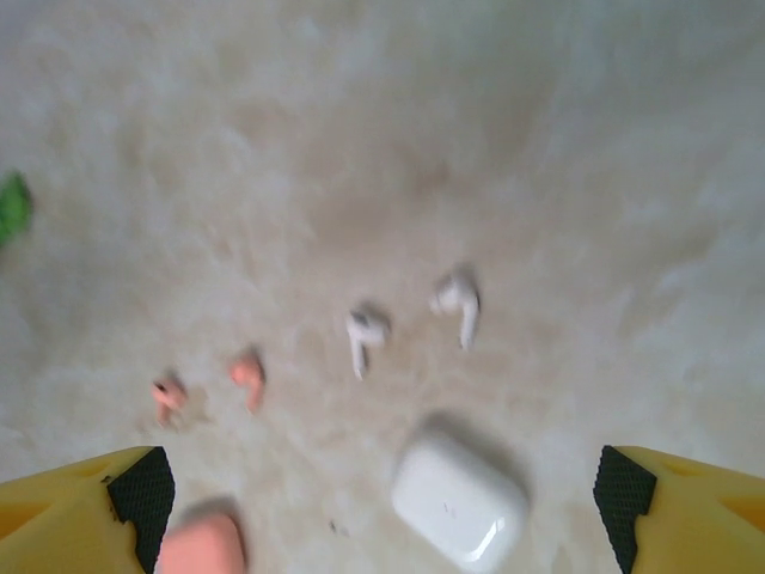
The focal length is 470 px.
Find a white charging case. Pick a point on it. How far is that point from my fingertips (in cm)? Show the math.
Where the fingertips would meet: at (385, 469), depth ≈ 9.3 cm
White charging case: at (456, 501), depth ≈ 21.4 cm
Ahead = object depth - fingertip depth = 21.4 - 9.3 = 12.1 cm
Right of the fingertips ≈ 3.3 cm
Down from the fingertips ≈ 6.1 cm
Straight-line distance = √(ahead² + right² + down²) = √(12.1² + 3.3² + 6.1²) = 13.9 cm
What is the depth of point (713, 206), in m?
0.185
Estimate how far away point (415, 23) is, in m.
0.260
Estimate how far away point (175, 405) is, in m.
0.310
